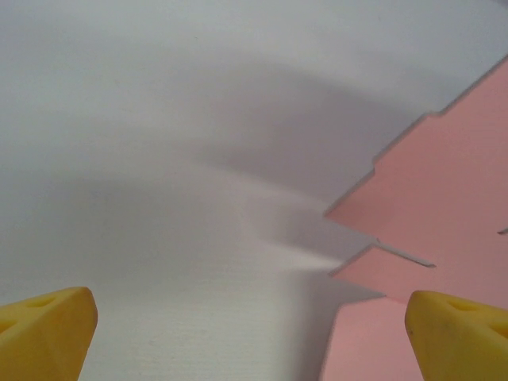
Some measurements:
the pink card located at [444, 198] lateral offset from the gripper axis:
Right by 8 cm.
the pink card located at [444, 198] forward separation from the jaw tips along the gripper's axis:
5 cm.
